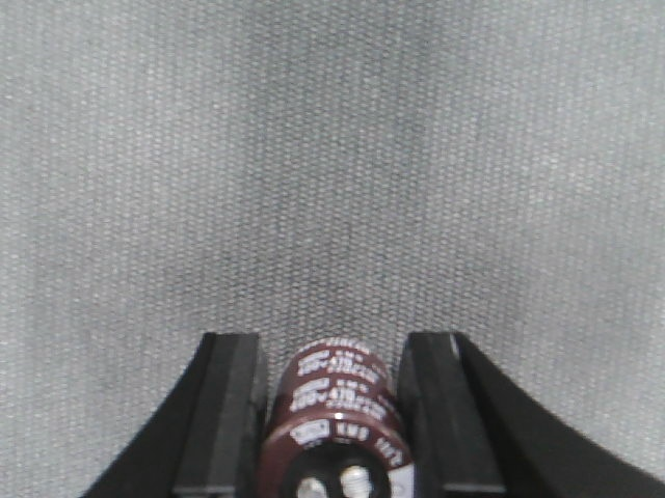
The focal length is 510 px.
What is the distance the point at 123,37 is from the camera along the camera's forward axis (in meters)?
0.133

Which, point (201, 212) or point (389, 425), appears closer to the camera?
point (389, 425)

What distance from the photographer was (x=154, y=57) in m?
0.134

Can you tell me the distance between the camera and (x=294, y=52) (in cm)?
13.4

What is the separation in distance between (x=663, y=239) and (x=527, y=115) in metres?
0.050

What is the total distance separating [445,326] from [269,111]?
76 millimetres

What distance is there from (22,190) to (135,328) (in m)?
0.047

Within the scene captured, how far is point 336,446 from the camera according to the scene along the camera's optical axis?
0.283 ft

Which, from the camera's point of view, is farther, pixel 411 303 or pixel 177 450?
pixel 411 303

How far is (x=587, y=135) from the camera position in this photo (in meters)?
0.137

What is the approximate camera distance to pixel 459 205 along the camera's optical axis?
139 mm

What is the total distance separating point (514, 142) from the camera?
137 mm

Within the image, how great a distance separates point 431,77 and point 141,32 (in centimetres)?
7.6

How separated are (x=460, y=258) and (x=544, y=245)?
0.023 m

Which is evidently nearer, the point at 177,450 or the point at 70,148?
the point at 177,450

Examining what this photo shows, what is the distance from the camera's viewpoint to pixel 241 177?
0.456 ft

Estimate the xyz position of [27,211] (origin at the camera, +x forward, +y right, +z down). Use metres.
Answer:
(0.138, -0.081, -0.006)

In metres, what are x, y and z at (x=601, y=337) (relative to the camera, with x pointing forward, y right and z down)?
(0.142, 0.074, 0.029)

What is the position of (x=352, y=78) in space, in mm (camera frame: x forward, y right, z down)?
(135, 6, -41)

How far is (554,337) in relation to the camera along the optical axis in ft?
0.466

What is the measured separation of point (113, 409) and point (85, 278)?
0.125 feet
